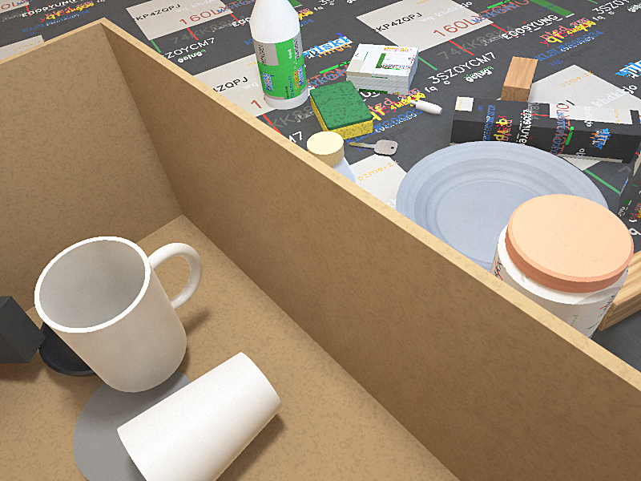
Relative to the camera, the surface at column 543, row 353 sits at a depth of eight inches.
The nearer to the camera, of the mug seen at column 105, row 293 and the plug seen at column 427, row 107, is the mug.
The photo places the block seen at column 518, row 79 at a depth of twenty-three inches.
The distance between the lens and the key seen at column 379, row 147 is twenty-four inches.
